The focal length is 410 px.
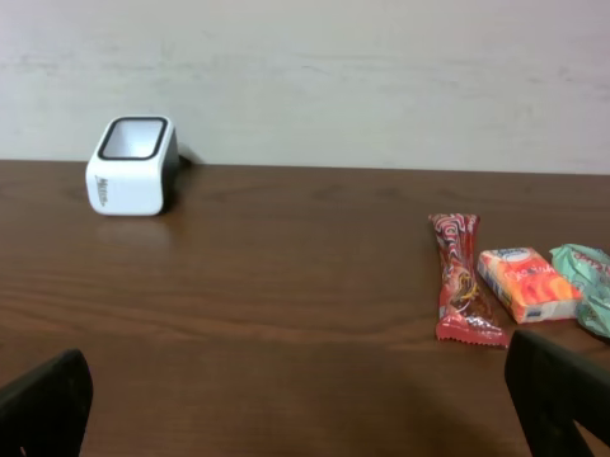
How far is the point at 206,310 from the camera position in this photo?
1.140 feet

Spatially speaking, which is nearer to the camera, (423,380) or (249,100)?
(423,380)

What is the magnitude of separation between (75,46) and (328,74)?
0.342 metres

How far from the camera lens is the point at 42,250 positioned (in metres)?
0.414

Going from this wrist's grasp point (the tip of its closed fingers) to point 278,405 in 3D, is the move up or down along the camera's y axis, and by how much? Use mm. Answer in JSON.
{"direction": "down", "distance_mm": 83}

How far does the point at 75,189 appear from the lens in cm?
53.6

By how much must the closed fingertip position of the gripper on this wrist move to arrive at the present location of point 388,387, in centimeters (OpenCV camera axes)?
(6.2, 7.6, 19.3)

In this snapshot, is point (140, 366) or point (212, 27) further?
point (212, 27)

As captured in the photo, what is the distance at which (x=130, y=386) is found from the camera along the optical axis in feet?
0.920

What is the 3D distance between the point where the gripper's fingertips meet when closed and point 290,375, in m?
0.211

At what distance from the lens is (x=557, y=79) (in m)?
0.538

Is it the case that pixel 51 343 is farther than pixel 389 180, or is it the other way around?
pixel 389 180

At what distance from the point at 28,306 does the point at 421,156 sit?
0.509 metres

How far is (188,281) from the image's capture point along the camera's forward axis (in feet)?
1.249

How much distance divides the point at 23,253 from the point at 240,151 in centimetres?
30.9

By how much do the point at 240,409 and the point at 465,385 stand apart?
15.6cm

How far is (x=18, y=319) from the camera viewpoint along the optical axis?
12.98 inches

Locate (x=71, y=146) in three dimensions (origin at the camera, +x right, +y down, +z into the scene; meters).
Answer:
(-0.356, -0.125, 0.610)

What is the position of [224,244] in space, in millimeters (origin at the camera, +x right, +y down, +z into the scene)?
(-86, 17, 435)

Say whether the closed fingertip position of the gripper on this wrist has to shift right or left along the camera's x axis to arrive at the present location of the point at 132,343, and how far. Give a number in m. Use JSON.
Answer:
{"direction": "left", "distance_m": 0.129}

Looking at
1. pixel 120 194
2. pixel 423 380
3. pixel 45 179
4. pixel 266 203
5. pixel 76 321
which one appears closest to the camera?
pixel 423 380

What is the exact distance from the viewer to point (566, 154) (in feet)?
1.936

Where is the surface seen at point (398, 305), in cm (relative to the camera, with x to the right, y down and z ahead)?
(8.1, 6.7, 36.1)

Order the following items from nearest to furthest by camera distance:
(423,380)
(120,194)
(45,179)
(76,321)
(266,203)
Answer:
(423,380) < (76,321) < (120,194) < (266,203) < (45,179)

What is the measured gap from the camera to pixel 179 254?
41.7 centimetres

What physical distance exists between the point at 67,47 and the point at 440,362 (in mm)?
589

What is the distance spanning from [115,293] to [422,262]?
0.966 feet
